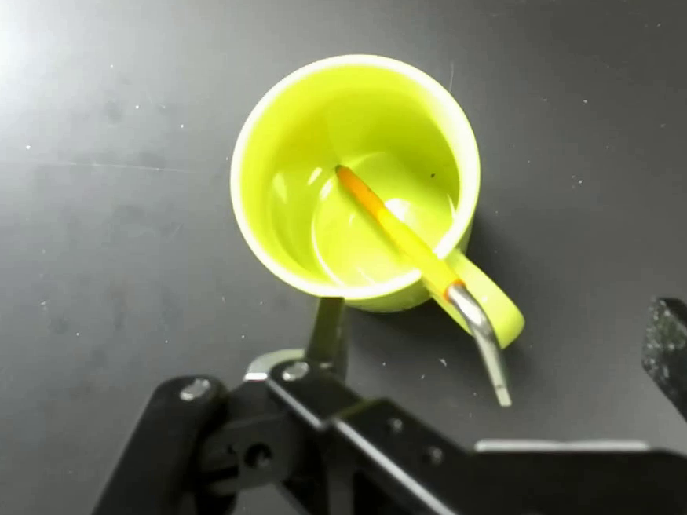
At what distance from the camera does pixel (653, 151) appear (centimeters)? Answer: roughly 26.7 centimeters
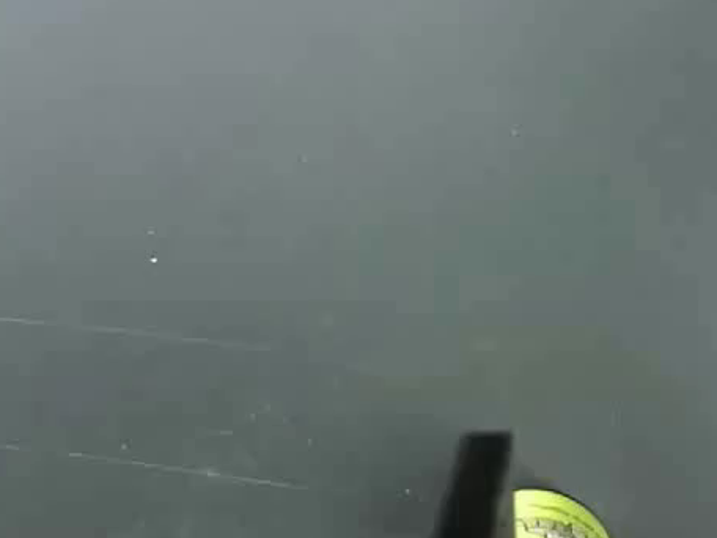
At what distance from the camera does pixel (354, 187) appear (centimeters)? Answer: roughly 53.2 centimeters
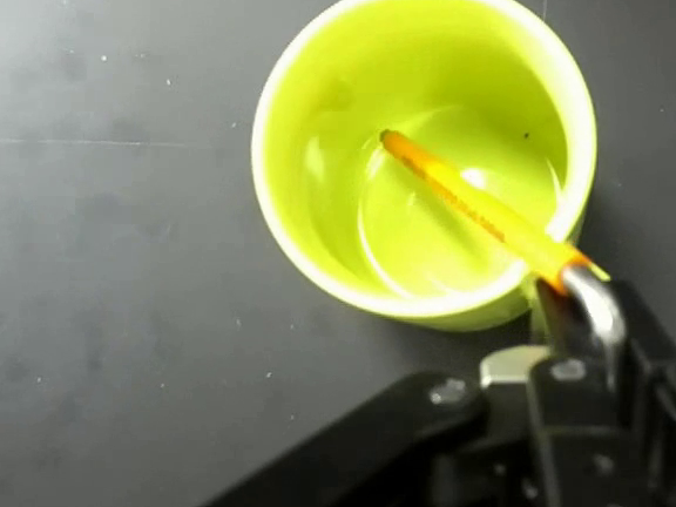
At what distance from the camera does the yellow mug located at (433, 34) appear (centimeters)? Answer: roughly 23.6 centimeters
